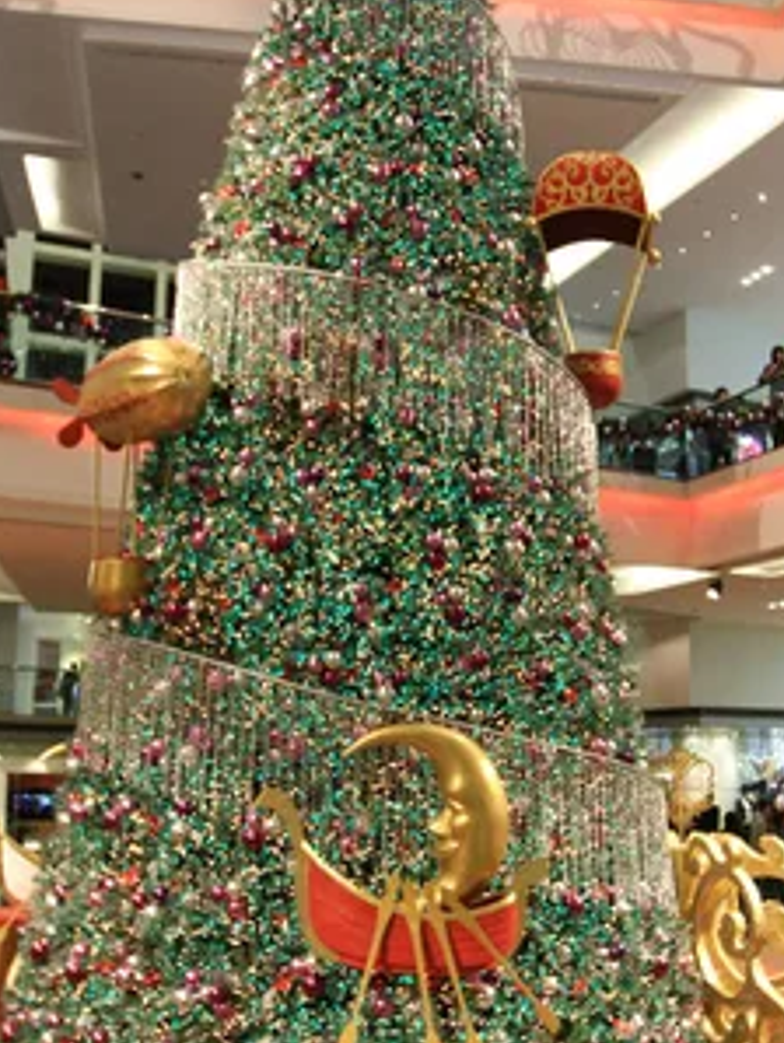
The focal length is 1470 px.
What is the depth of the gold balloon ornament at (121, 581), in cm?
320.5
